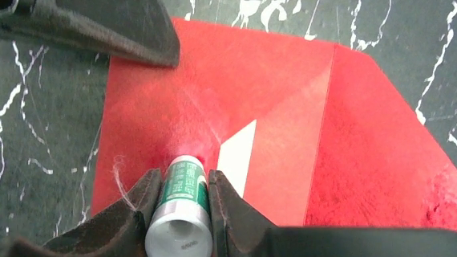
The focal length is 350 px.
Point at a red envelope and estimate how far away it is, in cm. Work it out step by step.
Position in the image: (278, 105)
Edges: (105, 112), (446, 156)
Apparent size = sqrt((446 - 105)**2 + (156 - 112)**2) = 344 px
Real size ~ 17.2 cm
Depth = focal length * real size / apparent size = 350 * 17.2 / 344 = 17.5 cm
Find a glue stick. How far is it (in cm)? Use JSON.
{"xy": [179, 231], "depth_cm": 10.4}
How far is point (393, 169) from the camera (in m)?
0.172
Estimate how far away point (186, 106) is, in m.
0.170
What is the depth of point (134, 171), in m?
0.172
